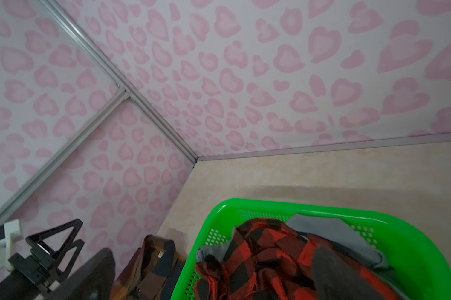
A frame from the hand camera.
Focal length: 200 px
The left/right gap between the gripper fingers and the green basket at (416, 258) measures 243 mm right.
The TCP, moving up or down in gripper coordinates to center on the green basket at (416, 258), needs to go 132 mm down.
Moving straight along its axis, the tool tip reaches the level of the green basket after 91 mm.
